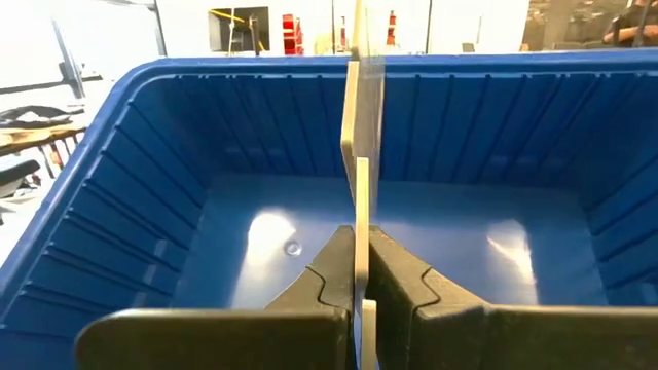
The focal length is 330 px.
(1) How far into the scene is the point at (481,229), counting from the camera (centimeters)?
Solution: 38.5 centimeters
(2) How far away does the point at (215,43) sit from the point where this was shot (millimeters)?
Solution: 2864 millimeters
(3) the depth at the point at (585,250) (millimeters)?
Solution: 354 millimeters
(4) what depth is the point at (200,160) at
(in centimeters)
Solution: 45.5 centimeters
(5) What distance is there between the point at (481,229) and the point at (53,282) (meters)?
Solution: 0.428 meters
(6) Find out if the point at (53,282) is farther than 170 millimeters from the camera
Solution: yep
